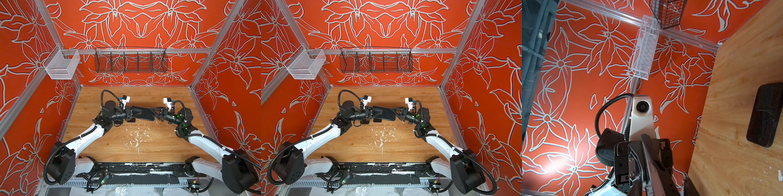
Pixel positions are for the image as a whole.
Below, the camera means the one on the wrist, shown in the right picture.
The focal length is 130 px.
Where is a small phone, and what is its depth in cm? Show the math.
Position in the image: (766, 114)
Endpoints: (753, 109), (779, 116)
Apparent size = √((779 − 753)² + (116 − 109)²) = 27 px
Physical size ≈ 6.8 cm
Distance = focal length × physical size ÷ apparent size = 130 × 6.8 ÷ 27 = 32.7 cm
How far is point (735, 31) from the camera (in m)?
0.60
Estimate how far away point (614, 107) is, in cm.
75.0
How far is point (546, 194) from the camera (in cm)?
71.9
